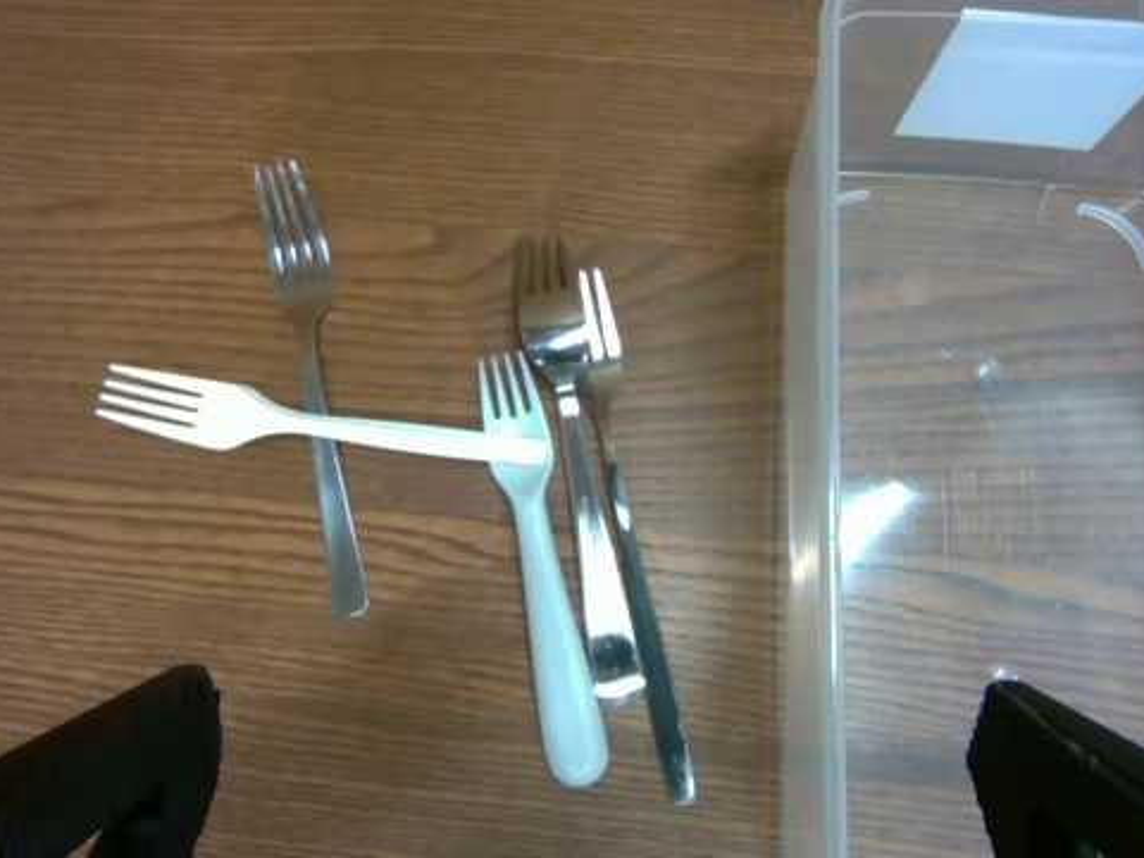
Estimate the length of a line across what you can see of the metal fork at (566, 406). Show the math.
Physical size ≈ 18.7 cm
Edges: (539, 241), (616, 704)
Size in pixels = √((616 − 539)² + (704 − 241)²) = 469 px
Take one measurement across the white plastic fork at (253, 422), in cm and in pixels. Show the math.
Physical size ≈ 15.0 cm
Edges: (101, 395), (463, 459)
Size in pixels = √((463 − 101)² + (459 − 395)²) = 368 px
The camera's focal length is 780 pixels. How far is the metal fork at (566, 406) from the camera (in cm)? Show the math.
Depth = focal length × physical size / size in pixels = 780 × 18.7 / 469 = 31.1 cm
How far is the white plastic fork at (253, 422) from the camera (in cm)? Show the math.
Depth = focal length × physical size / size in pixels = 780 × 15.0 / 368 = 31.8 cm
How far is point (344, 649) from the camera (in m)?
0.288
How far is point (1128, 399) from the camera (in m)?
0.311
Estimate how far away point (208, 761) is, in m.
0.093
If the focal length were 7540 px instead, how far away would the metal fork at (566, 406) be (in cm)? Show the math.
Depth = focal length × physical size / size in pixels = 7540 × 18.7 / 469 = 300.6 cm
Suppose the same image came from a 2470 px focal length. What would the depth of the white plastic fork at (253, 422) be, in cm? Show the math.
Depth = focal length × physical size / size in pixels = 2470 × 15.0 / 368 = 100.7 cm
